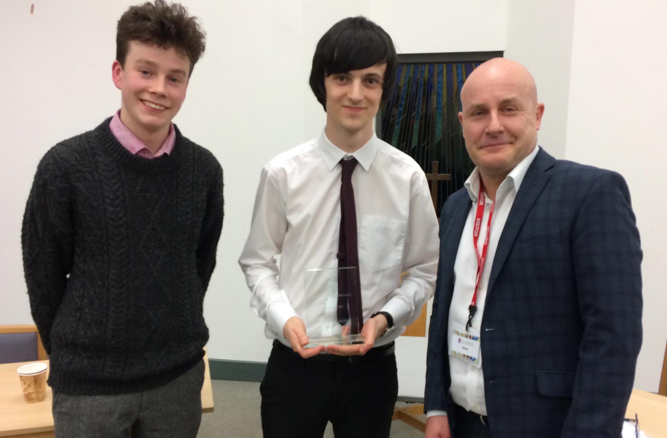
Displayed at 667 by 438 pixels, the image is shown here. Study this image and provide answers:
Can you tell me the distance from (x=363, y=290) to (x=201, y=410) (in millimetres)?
675

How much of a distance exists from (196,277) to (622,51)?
115 inches

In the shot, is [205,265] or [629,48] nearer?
[205,265]

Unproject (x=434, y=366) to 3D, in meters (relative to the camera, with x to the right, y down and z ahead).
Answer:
(0.30, 0.44, 1.36)

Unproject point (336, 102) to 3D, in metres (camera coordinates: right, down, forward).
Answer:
(0.01, -0.39, 1.52)

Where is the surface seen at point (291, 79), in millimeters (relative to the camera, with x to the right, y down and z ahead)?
(-303, -996, 3228)

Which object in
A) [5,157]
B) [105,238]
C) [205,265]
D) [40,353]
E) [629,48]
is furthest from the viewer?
[5,157]

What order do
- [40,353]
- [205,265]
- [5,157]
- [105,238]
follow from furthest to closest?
1. [5,157]
2. [40,353]
3. [205,265]
4. [105,238]

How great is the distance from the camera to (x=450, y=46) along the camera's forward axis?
367 centimetres

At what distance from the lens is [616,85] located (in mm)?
2889

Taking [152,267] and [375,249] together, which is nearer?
[152,267]

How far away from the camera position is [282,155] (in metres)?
1.64

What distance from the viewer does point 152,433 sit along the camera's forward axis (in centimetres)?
131

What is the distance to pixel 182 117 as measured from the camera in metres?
3.33

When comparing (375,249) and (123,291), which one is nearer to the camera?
(123,291)

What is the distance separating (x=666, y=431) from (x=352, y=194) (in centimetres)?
130

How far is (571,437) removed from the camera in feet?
3.43

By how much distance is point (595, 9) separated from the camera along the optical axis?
284 centimetres

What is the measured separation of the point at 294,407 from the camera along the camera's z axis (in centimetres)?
151

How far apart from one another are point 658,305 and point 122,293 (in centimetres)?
334

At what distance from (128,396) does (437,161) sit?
3179 millimetres

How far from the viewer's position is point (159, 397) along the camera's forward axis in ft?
4.27

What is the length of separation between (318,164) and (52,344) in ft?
3.24
